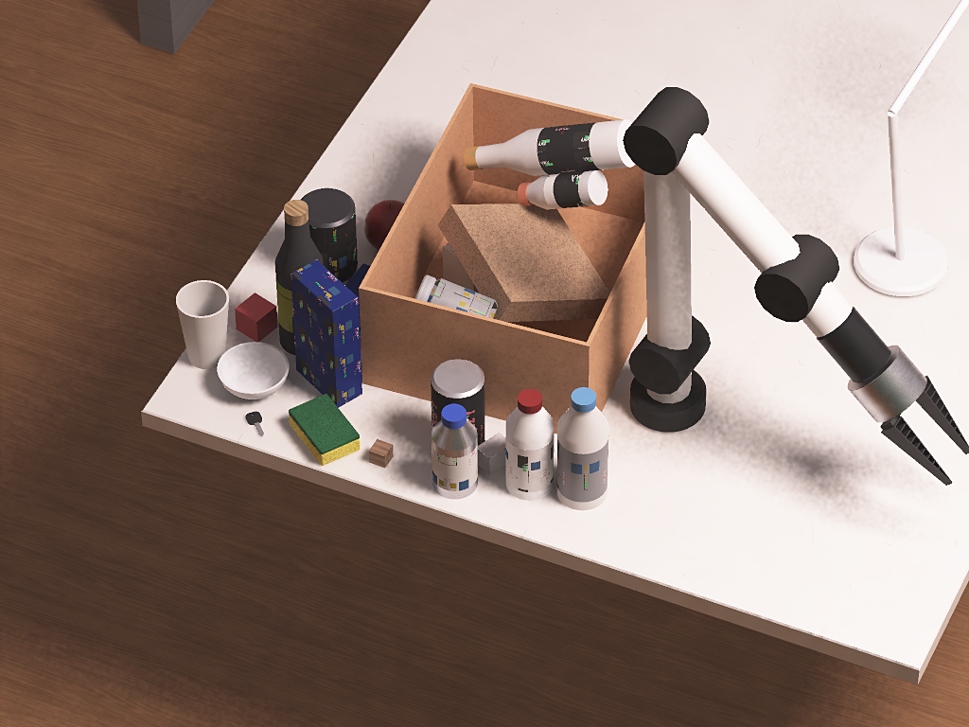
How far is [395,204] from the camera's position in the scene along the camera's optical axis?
17.198 ft

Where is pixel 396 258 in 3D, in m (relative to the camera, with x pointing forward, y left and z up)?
(5.095, 0.111, 0.132)

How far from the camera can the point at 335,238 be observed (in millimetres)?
5168

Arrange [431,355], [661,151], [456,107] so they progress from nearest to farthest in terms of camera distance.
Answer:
[661,151], [431,355], [456,107]

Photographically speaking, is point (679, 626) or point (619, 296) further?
point (679, 626)

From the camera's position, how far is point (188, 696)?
5533mm

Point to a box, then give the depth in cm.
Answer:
(524, 261), 509.1 cm

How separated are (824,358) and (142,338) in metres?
1.28

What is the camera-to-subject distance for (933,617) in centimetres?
483.2

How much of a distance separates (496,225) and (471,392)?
0.923ft

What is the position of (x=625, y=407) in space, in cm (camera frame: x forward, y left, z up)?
(507.7, -17.7, -5.5)

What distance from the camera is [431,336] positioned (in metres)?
5.00

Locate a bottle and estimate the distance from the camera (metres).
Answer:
[529,448], 4.900 metres

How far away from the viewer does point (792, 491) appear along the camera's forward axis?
4975 millimetres

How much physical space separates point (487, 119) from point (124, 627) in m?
0.92

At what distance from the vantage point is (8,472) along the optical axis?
5.82m

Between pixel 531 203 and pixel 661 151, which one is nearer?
pixel 661 151

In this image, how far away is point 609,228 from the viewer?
5.30 m

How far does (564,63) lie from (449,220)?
0.50 metres
